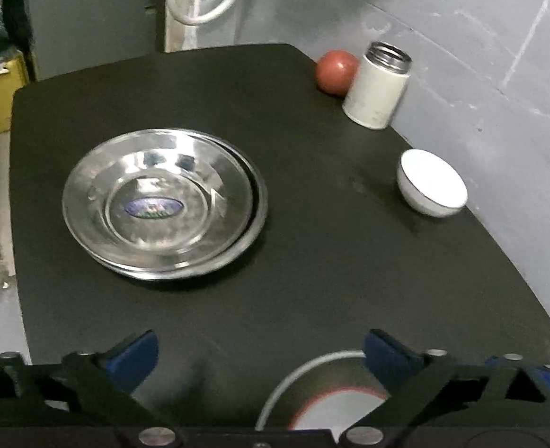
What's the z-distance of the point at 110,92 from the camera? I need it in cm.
40.5cm
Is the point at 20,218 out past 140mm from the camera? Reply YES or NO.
YES
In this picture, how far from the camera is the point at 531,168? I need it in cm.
31.3cm
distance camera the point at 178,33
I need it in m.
0.732m
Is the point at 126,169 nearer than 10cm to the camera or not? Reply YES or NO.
NO
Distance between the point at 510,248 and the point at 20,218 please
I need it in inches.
21.0in
